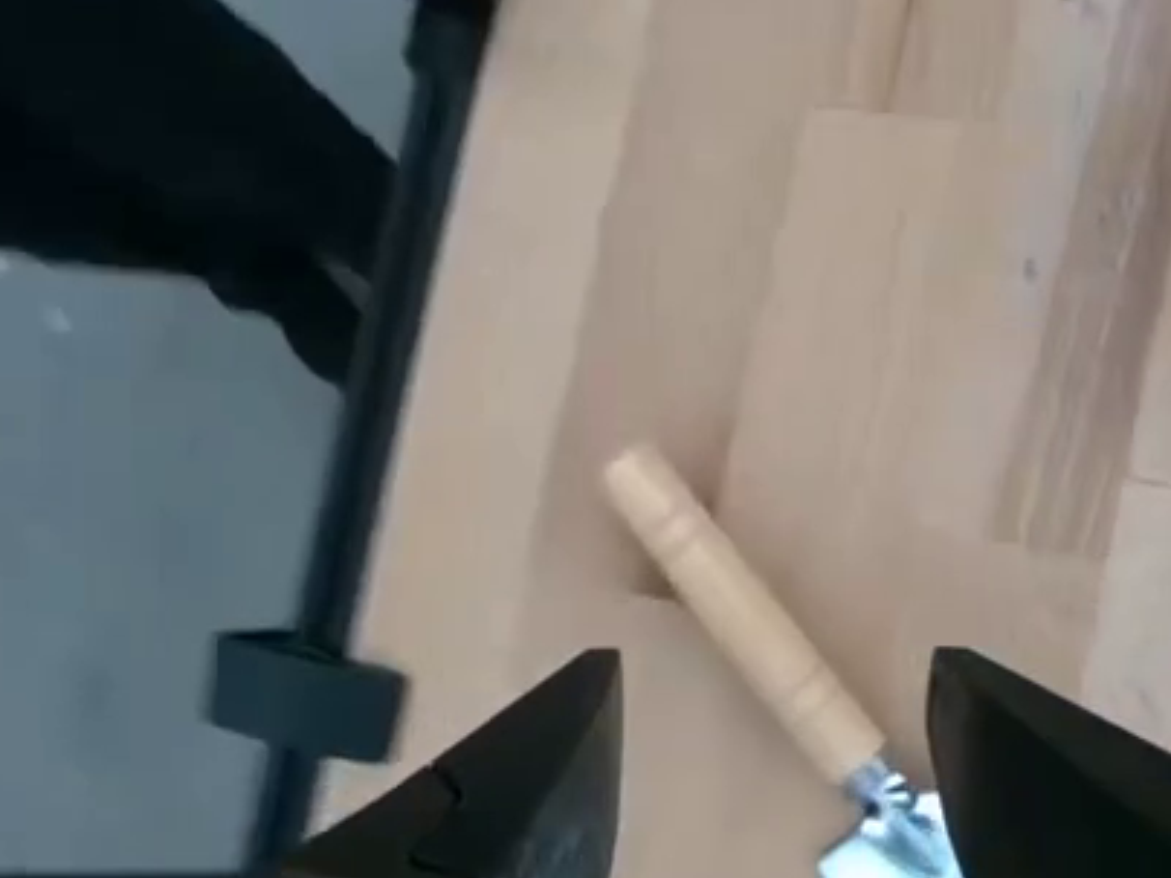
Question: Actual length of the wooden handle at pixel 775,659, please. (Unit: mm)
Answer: about 96 millimetres

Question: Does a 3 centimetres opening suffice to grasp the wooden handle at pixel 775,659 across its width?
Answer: yes

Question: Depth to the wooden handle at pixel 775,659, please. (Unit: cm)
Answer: about 22.2 centimetres

